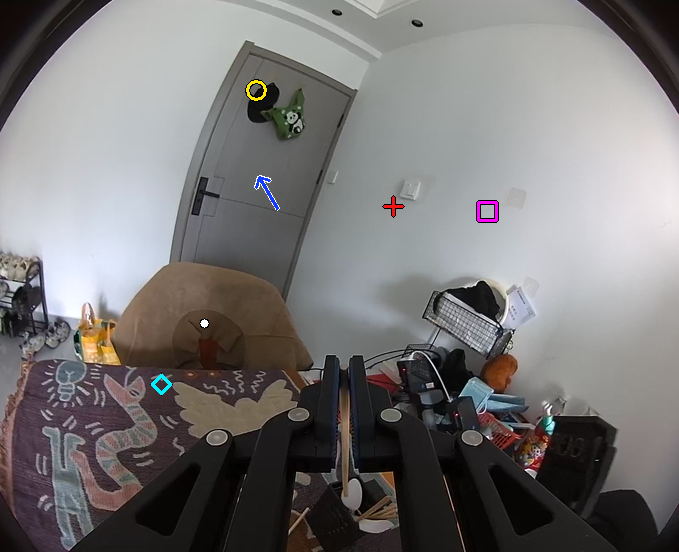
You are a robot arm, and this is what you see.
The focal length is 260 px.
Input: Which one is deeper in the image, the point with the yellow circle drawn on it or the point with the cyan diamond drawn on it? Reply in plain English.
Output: It would be the point with the yellow circle drawn on it.
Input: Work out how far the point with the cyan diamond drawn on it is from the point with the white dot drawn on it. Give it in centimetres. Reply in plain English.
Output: Looks like 25.0 cm.
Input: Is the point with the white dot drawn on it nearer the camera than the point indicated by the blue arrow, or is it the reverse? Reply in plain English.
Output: The point with the white dot drawn on it is the nearer one.
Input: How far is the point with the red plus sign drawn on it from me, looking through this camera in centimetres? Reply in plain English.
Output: 117.3 cm or so.
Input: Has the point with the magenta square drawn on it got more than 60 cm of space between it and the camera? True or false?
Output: True.
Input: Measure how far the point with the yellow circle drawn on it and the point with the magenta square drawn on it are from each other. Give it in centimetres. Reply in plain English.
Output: Around 145.2 cm.
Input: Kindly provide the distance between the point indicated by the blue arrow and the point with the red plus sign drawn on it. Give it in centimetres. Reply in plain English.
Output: Looks like 87.9 cm.
